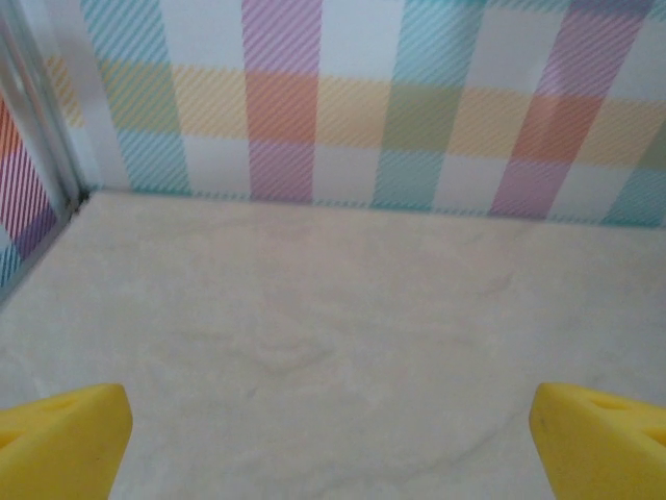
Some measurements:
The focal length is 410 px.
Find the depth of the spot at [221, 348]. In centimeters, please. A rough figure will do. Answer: around 38cm
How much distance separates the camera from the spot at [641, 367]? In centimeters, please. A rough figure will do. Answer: around 40cm
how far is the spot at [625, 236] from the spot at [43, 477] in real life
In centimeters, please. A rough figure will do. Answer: around 68cm
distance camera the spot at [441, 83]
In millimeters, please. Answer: around 487mm
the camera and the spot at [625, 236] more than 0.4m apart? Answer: yes
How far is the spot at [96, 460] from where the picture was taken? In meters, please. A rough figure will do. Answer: around 0.08m
